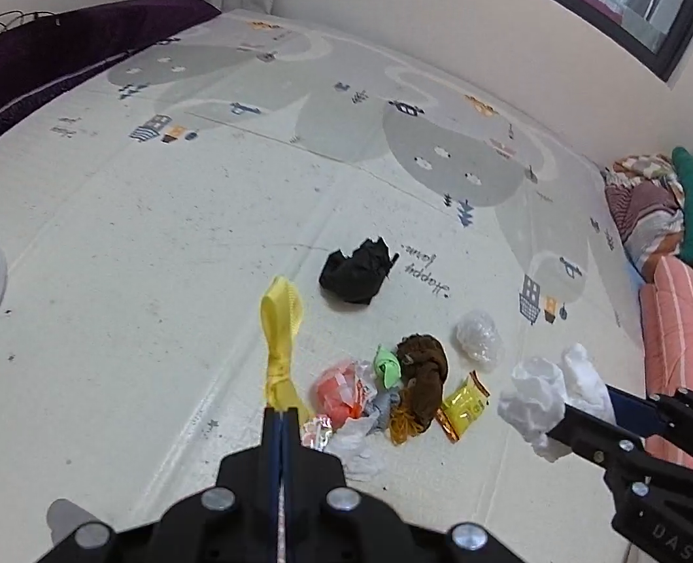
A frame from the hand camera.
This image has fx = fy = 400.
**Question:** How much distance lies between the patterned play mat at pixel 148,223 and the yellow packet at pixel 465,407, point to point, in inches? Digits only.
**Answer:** 21.4

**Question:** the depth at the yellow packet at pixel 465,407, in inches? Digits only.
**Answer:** 20.1

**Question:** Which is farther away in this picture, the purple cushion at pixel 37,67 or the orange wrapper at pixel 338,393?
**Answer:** purple cushion

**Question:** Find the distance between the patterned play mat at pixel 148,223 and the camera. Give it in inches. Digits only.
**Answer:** 22.5

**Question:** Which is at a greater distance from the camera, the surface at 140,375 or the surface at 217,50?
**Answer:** surface at 217,50

